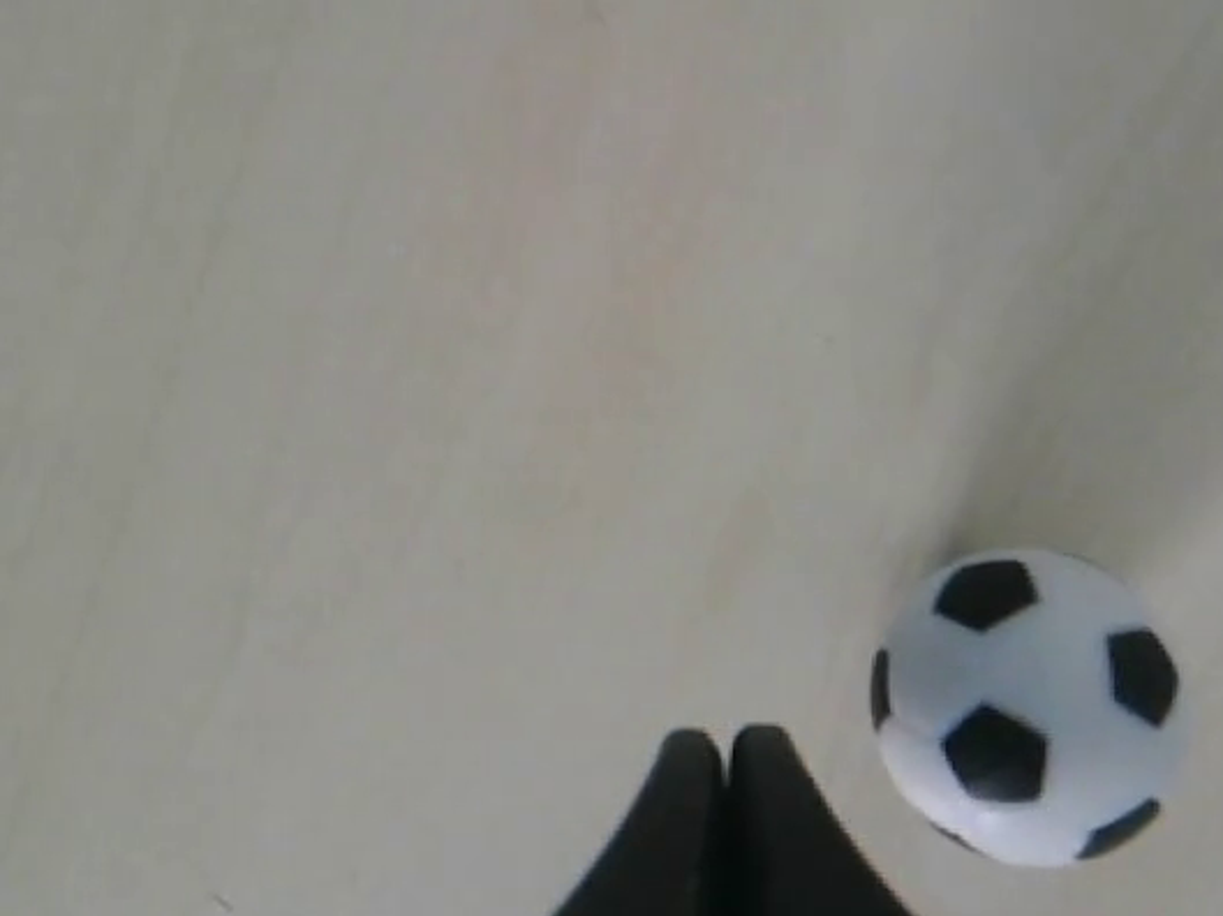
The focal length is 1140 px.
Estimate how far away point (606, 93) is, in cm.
12.8
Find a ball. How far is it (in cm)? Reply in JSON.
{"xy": [1025, 692], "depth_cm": 11.3}
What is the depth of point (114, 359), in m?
0.13
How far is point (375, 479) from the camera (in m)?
0.14
